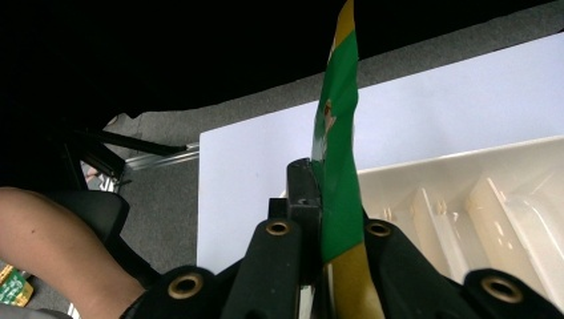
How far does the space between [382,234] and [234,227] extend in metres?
0.286

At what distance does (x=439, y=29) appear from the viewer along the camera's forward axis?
1.008 m

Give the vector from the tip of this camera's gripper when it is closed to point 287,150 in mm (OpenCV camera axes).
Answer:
(-1, -17, 261)

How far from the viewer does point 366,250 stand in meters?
0.067

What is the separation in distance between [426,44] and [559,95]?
0.889 m

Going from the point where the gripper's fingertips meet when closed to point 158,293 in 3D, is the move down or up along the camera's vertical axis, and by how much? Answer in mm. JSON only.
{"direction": "down", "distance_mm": 19}

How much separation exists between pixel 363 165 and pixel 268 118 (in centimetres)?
15.1

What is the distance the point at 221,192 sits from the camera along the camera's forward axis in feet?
1.214

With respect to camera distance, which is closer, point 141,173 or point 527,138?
point 527,138

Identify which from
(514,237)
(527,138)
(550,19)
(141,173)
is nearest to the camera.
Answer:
(514,237)

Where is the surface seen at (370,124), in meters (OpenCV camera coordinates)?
(0.111, -0.044, 0.361)

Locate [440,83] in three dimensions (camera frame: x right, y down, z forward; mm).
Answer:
(201, -96, 362)

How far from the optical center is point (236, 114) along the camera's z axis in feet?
4.273

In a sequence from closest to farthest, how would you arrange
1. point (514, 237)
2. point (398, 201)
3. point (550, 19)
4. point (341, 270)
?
1. point (341, 270)
2. point (514, 237)
3. point (398, 201)
4. point (550, 19)

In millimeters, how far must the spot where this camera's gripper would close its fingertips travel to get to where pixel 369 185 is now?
148

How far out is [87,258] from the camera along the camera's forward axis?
0.972ft

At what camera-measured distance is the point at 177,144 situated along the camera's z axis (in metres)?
1.374

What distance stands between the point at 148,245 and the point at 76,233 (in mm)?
914

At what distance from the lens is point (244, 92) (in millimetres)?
1204

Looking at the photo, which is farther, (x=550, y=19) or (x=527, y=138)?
(x=550, y=19)

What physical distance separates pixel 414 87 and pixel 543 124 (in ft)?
0.449

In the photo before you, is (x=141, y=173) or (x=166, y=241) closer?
(x=166, y=241)

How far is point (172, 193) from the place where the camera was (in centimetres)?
124.4

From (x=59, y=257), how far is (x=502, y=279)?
0.370 meters

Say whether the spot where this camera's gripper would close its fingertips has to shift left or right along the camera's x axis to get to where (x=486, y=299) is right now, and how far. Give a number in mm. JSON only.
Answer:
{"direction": "right", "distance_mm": 28}

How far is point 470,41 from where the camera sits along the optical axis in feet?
3.389

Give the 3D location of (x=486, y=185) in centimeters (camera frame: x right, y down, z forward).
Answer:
(16.7, 2.1, 23.4)
